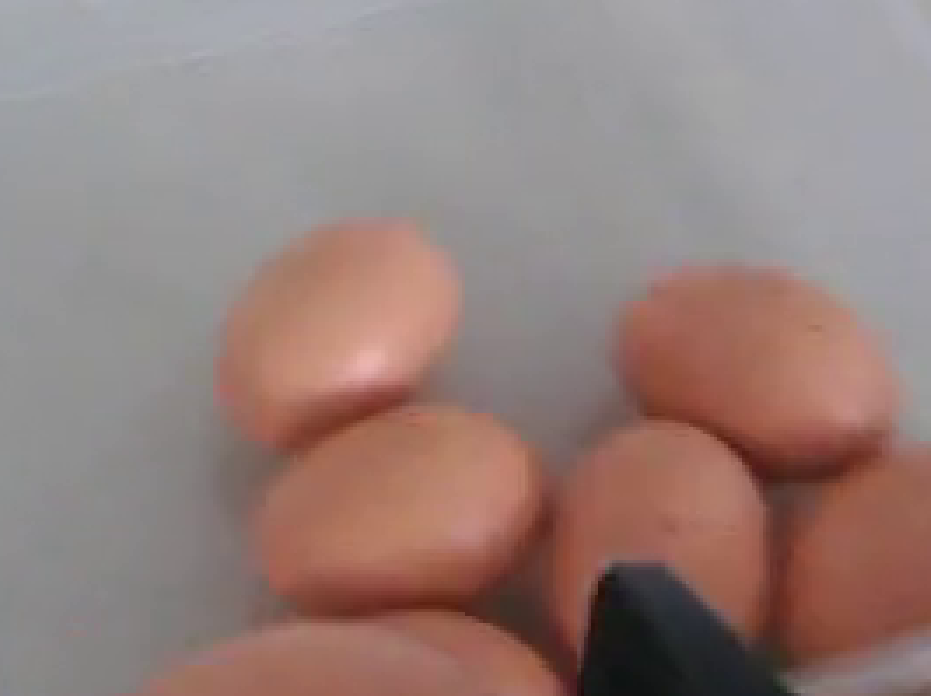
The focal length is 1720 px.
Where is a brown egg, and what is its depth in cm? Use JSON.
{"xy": [341, 327], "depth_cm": 35.1}
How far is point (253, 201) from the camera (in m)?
0.421
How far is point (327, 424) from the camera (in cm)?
35.0
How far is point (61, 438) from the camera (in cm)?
37.8
